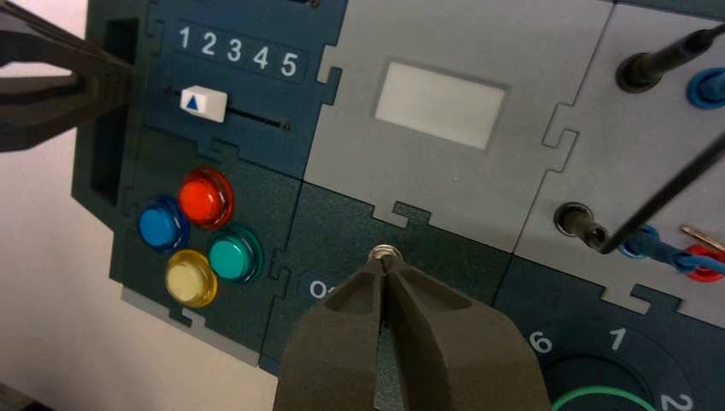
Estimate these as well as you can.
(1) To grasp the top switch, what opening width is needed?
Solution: Around 0.014 m.
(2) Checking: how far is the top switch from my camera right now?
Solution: Around 0.169 m.
